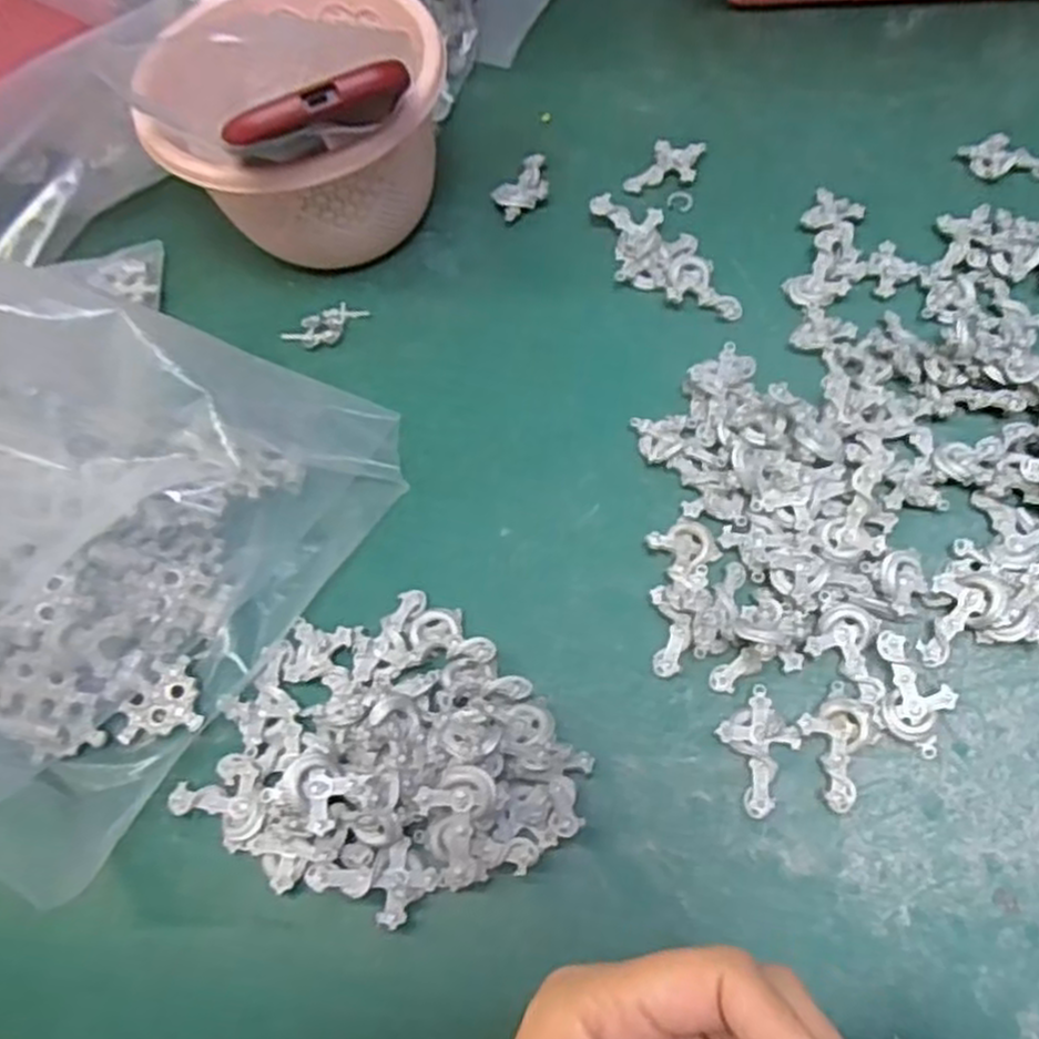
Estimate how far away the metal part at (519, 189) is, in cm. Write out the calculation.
Endpoints: (498, 210), (547, 161)
Real size ≈ 3.9 cm
Apparent size = sqrt((547 - 498)^2 + (210 - 161)^2) = 69 px
Focal length ≈ 850 px
Distance = focal length * real size / apparent size = 850 * 3.9 / 69 = 48.0 cm
